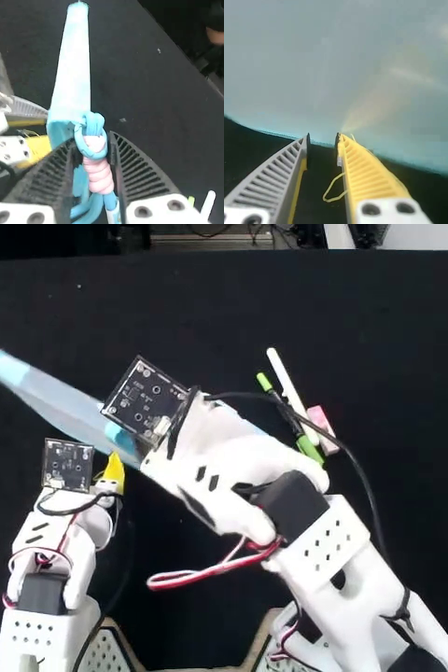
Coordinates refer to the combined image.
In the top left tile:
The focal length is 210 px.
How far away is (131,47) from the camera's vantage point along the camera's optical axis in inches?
16.87

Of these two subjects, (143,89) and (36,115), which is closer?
(36,115)

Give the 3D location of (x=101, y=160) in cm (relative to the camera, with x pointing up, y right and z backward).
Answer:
(-3.0, -0.6, -12.9)

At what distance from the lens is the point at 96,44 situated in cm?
40.2

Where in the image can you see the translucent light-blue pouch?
(74, 70)

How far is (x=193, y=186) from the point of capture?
34.1cm

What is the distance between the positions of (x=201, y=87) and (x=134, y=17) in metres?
0.21

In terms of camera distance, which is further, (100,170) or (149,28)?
(149,28)

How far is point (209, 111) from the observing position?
42.2cm

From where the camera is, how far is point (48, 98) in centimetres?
32.4

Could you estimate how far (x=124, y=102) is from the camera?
0.37 m

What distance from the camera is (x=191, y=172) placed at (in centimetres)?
35.1

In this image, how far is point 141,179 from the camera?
94 millimetres

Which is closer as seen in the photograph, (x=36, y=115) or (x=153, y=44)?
(x=36, y=115)

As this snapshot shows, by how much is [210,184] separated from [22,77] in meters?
0.35

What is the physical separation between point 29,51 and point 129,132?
21.3 cm

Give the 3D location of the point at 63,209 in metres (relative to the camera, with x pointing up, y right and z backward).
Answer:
(-0.038, -0.019, -0.083)

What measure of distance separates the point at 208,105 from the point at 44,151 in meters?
0.34
